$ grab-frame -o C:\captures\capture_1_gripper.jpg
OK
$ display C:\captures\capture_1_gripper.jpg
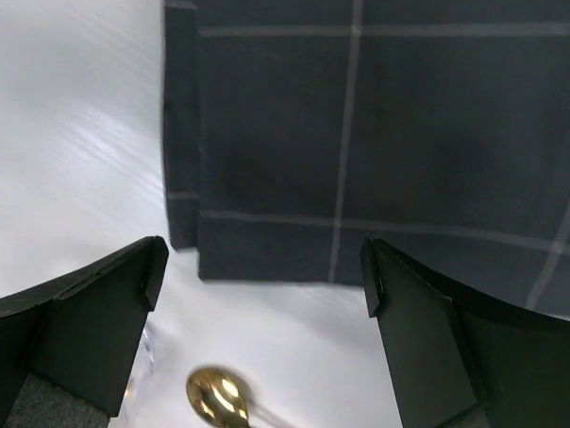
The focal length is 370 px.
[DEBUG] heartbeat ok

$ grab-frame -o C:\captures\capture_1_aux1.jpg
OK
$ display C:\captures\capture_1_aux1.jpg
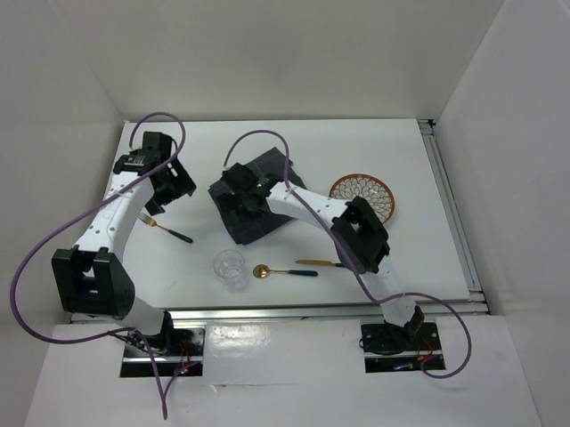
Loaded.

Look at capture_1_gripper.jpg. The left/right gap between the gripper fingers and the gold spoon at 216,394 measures 34mm to the left.
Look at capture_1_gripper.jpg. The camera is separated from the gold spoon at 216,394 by 243mm.
